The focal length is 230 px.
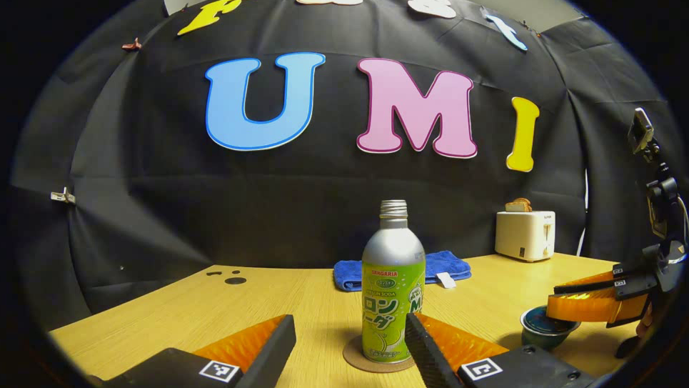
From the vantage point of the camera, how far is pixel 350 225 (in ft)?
1.890

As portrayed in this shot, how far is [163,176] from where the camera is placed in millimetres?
532

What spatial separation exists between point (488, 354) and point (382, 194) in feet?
1.766

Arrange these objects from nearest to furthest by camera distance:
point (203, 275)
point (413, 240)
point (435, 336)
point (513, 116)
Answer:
point (435, 336) → point (413, 240) → point (203, 275) → point (513, 116)

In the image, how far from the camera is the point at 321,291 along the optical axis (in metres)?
0.405

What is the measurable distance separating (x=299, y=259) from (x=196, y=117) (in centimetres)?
55.1

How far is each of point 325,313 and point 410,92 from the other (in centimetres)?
64.5

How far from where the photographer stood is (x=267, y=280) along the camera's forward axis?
17.61 inches

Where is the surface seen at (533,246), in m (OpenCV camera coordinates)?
(0.531, 0.154, 0.461)

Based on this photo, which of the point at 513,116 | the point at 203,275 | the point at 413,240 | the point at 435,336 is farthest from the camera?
the point at 513,116

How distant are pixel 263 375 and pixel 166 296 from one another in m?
0.385

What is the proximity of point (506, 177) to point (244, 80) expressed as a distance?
0.875 m

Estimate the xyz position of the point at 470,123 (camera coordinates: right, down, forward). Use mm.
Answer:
(373, -247, 584)

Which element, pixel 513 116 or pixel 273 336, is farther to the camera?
pixel 513 116

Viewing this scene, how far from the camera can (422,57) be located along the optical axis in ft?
1.898

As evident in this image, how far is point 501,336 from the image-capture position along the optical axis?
18.1cm

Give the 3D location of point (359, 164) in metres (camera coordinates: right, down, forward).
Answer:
(0.038, -0.087, 0.586)

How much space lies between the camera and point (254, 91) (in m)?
0.542

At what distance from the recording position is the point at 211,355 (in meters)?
0.066

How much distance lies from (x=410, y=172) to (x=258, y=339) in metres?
0.578

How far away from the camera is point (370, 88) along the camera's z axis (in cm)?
56.1

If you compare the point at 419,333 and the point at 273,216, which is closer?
the point at 419,333

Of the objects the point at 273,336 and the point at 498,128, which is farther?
the point at 498,128
